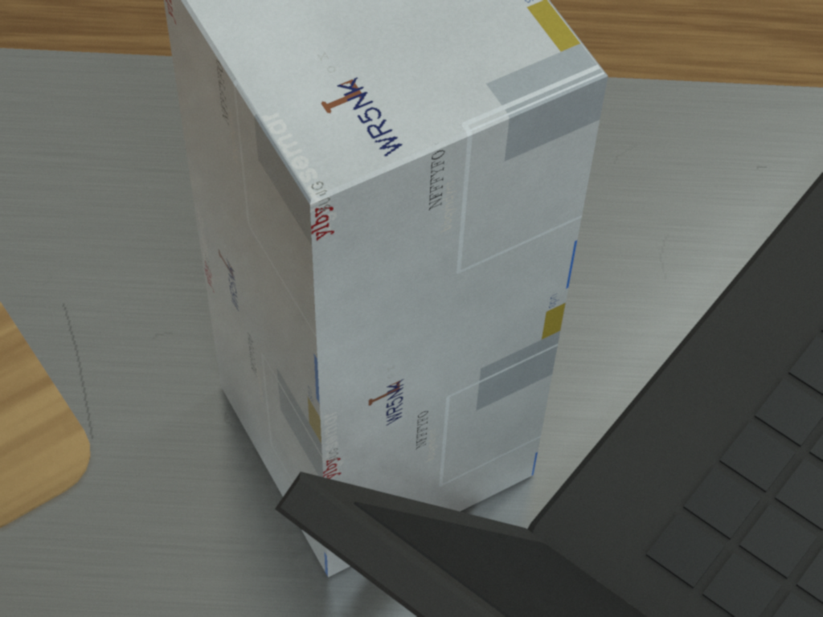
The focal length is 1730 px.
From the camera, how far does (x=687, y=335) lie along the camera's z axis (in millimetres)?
528

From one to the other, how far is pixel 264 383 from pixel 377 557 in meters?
0.168

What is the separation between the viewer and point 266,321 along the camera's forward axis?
422mm

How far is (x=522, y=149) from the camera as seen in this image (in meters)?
0.360

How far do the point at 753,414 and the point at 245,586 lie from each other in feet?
0.517

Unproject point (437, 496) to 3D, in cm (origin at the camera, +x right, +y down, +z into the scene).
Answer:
(0.7, 5.3, 48.8)

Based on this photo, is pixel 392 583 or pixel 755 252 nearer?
pixel 392 583

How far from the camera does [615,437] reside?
0.507m

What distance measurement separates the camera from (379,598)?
19.35 inches

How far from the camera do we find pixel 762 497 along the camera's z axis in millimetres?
498

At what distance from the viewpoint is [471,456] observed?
47.7cm

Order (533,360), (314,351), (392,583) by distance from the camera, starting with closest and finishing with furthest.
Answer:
(392,583) → (314,351) → (533,360)

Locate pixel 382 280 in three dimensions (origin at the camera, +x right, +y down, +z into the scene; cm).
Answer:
(-0.6, -0.6, 37.4)

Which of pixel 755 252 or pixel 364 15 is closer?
pixel 364 15

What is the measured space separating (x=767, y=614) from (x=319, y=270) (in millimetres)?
193

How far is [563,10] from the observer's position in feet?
5.197

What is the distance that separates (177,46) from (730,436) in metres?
0.214

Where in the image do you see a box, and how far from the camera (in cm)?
(387, 229), 35.8 cm
